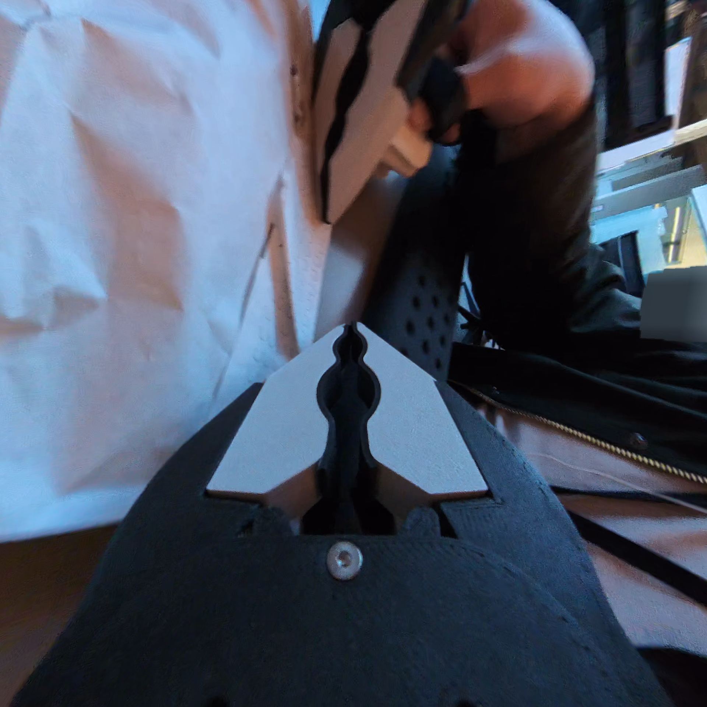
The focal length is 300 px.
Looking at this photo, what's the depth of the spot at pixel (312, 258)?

around 15.9 cm

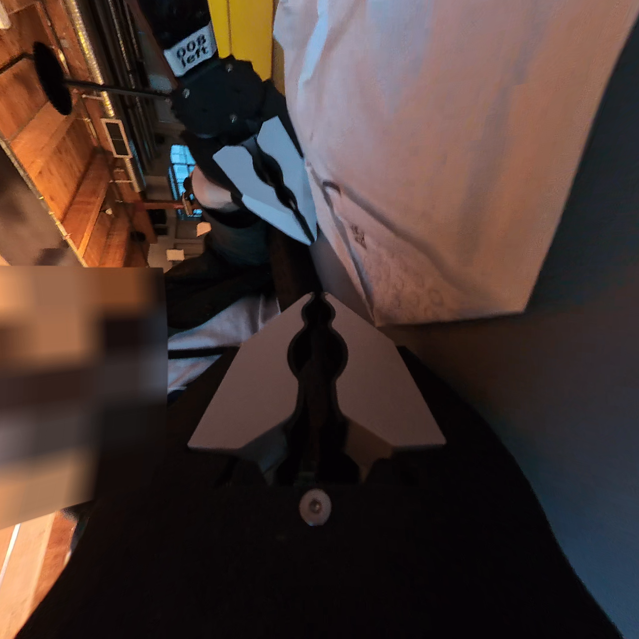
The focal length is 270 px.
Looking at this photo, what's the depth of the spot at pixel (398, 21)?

around 6.0 cm

